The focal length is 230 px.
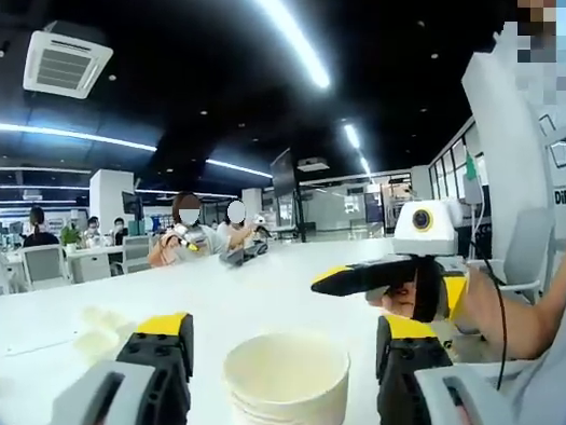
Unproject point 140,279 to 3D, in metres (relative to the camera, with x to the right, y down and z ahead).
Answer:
(-0.630, 0.293, 0.830)

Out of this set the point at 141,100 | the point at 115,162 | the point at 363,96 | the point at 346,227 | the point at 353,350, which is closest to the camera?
the point at 353,350

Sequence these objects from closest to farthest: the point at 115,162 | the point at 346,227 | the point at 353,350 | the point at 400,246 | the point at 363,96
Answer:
the point at 400,246 → the point at 353,350 → the point at 363,96 → the point at 115,162 → the point at 346,227

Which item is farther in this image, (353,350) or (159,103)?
(159,103)

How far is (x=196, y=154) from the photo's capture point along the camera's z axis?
462.2 cm

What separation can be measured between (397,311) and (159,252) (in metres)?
1.305

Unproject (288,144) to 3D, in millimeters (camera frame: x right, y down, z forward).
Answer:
(108, -1458, 4702)

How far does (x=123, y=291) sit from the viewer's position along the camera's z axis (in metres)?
0.638

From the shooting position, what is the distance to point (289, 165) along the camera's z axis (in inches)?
71.93

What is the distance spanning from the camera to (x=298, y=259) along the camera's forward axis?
1156mm

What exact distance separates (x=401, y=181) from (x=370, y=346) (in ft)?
22.157

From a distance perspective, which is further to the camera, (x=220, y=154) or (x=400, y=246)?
(x=220, y=154)

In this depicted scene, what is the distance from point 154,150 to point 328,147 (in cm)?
380.8

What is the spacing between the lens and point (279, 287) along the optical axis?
2.275 feet

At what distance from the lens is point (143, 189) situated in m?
5.510

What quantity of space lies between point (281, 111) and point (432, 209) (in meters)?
3.496

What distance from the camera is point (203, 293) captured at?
2.138ft

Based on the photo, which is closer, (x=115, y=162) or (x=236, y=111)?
(x=236, y=111)

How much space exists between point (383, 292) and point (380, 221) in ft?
20.119

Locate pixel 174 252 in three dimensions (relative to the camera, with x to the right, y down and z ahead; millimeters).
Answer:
(-665, 243, 1260)

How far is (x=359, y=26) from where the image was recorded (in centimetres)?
156.8

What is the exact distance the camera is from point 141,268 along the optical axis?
8.108 ft

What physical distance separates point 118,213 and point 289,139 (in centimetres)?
441.3
